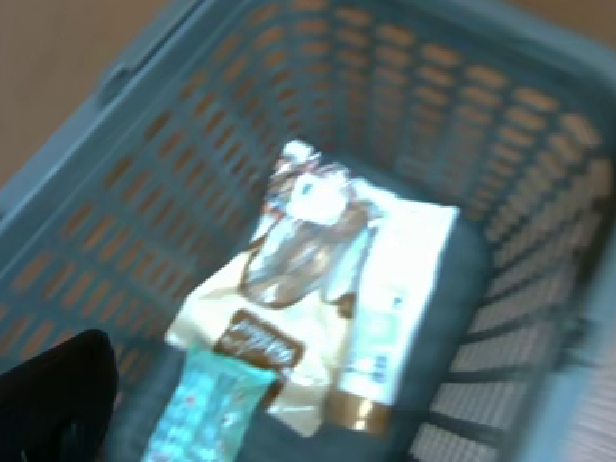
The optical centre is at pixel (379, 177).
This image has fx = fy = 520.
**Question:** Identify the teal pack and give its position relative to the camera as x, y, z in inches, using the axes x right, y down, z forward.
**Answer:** [-5.2, 7.0, 17.2]

